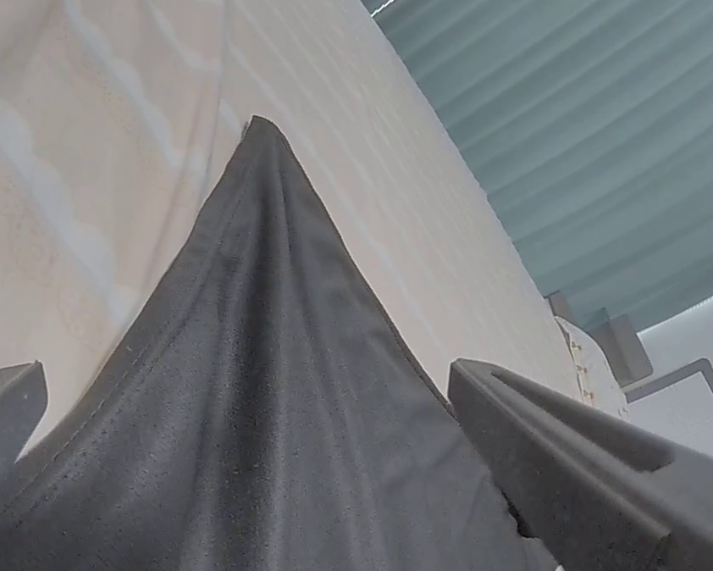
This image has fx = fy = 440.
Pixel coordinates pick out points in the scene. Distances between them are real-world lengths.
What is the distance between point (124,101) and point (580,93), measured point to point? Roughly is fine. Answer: Straight line: 1.6 m.
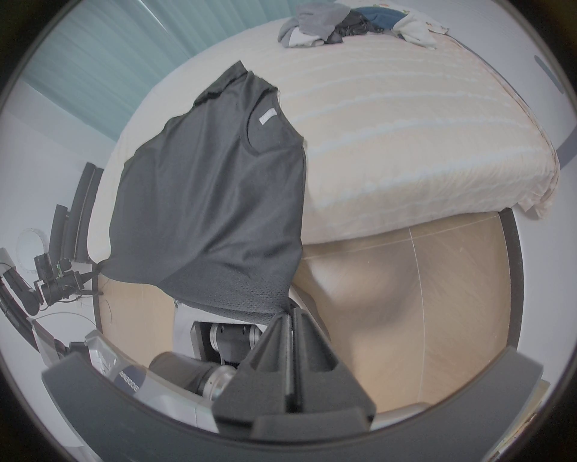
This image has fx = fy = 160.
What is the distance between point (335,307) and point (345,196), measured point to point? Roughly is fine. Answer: Straight line: 0.5 m.
